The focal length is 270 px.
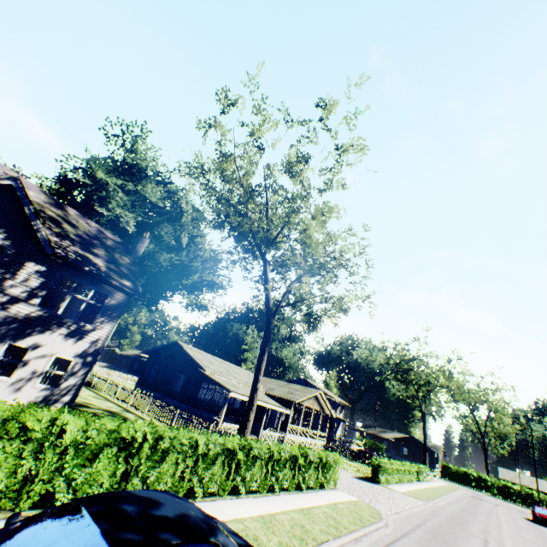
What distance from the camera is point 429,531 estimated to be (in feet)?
44.9

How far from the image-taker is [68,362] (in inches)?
580

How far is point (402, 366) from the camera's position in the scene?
167ft

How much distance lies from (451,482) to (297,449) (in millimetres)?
62435

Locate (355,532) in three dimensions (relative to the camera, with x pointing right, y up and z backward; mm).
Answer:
(3003, -9512, -10062)

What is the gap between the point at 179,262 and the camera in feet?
176

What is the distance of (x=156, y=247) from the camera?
1877 inches

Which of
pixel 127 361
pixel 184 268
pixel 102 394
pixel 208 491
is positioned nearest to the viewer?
pixel 208 491

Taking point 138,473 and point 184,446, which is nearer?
point 138,473

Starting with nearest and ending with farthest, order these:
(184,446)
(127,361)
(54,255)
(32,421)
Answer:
(32,421)
(184,446)
(54,255)
(127,361)

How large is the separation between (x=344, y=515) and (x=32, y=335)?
649 inches

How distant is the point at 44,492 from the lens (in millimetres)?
5805

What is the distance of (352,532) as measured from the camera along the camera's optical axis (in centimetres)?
990

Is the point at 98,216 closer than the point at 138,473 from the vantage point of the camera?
No

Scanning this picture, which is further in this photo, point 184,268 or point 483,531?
point 184,268

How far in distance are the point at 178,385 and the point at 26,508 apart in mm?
33245

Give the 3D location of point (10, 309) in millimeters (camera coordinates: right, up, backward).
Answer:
(-12244, -1692, -12742)

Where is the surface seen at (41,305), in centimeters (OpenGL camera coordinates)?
(-1191, -165, -1404)

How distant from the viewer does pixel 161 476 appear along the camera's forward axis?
7.68 metres

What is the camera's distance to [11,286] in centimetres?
1280

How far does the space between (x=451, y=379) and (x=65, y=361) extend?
271ft

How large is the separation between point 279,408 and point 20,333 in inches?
909

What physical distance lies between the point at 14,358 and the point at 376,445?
7667 cm
